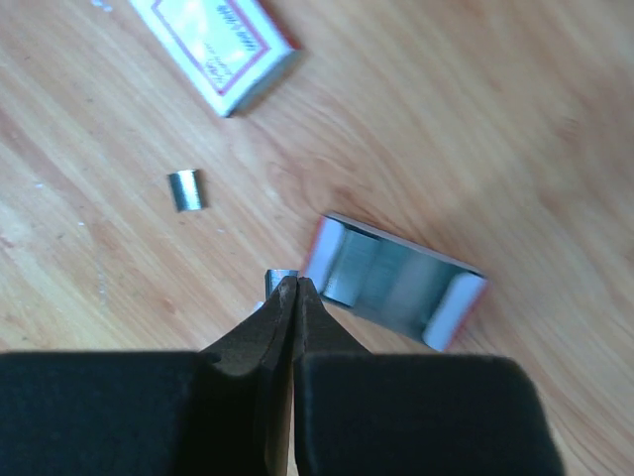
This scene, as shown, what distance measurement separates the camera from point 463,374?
0.032 metres

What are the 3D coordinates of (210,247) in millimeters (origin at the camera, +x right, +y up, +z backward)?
(-51, -6, -188)

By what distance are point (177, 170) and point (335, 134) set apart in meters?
0.076

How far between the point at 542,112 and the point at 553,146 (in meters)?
0.013

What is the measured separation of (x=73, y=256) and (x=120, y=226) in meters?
0.040

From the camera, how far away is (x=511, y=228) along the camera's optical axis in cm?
15.1

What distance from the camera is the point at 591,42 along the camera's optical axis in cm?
12.6

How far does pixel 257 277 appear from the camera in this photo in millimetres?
187

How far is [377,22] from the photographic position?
14.0 cm

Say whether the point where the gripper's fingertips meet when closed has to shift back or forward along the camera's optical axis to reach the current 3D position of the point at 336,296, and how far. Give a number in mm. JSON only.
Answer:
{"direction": "forward", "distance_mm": 21}

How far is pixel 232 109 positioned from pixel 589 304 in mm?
162

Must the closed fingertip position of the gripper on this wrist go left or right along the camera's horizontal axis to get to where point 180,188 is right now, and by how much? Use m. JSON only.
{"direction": "left", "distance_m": 0.056}

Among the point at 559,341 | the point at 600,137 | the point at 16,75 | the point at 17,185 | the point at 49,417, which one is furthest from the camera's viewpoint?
the point at 17,185

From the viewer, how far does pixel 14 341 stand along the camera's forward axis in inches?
9.77

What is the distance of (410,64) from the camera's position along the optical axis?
0.464 ft

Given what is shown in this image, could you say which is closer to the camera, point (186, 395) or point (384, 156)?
point (186, 395)

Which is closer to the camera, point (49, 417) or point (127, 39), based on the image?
point (49, 417)

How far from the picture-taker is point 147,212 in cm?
19.1

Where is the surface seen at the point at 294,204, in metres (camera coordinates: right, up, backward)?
(-0.009, 0.013, -0.170)

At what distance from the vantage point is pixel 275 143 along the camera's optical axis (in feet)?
0.537

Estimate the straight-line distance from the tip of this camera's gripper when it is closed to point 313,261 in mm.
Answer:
20

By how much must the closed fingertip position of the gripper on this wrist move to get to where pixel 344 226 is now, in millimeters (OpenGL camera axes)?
(19, 23, -10)

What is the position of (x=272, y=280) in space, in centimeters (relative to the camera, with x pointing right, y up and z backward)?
(-1.9, -2.1, -18.1)

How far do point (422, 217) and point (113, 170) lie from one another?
0.148 m

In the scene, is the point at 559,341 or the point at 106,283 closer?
the point at 559,341

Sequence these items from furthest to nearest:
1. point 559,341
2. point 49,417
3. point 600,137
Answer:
point 559,341, point 600,137, point 49,417

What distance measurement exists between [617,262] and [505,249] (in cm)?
4.0
